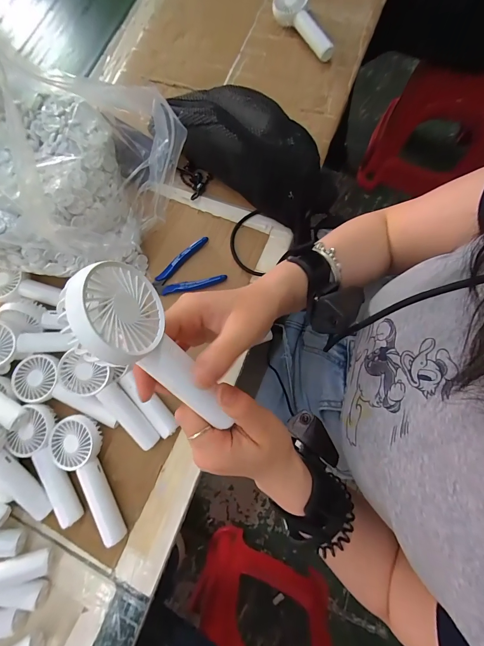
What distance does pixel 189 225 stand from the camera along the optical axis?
1.389ft

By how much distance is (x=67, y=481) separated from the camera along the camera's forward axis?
0.366 m

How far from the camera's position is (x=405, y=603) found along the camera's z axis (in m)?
0.309

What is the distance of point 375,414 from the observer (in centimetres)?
25.8

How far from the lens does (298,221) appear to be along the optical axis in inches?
15.78

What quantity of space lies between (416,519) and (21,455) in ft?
1.320

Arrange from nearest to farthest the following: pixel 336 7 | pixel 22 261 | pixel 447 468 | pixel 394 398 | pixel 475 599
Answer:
pixel 475 599, pixel 447 468, pixel 394 398, pixel 22 261, pixel 336 7

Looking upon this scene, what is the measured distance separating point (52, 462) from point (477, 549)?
0.395 m

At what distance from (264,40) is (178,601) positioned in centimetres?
142.7

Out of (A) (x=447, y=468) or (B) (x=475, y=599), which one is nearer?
(B) (x=475, y=599)

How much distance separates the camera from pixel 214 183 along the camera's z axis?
1.399 ft

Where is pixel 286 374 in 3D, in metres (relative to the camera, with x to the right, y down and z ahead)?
(0.072, 0.079, 0.508)

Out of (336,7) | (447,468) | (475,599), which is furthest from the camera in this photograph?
(336,7)

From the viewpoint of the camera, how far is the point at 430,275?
0.242 m

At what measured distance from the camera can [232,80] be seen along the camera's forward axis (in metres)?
0.455

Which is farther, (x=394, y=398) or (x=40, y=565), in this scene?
(x=40, y=565)

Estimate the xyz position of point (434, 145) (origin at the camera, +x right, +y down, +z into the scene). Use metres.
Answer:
(0.884, -0.824, 1.327)

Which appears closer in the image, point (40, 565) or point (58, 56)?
point (40, 565)

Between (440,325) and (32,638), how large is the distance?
1.687 feet

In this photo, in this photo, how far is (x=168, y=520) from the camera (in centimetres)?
37.2

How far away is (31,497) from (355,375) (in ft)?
1.256

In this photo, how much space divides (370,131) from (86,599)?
61.65 inches

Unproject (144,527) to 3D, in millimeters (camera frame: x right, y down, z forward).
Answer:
(-114, 230, 371)
